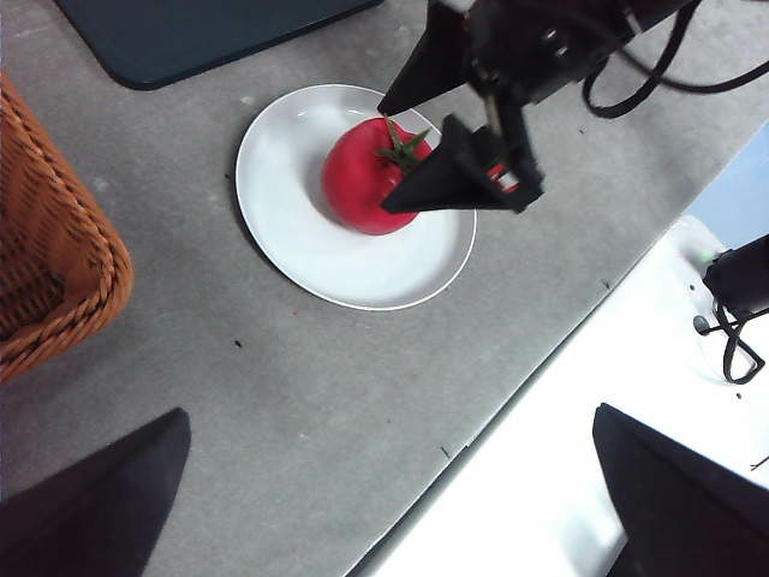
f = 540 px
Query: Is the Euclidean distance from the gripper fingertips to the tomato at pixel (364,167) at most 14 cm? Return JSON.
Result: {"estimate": false}
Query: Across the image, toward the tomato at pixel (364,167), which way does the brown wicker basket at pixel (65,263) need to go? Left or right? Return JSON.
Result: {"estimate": "right"}
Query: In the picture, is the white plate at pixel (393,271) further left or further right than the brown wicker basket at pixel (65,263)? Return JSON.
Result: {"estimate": "right"}
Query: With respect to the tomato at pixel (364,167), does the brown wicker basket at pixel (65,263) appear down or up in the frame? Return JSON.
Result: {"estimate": "down"}
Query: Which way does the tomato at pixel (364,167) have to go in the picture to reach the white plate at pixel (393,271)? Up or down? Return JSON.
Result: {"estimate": "down"}
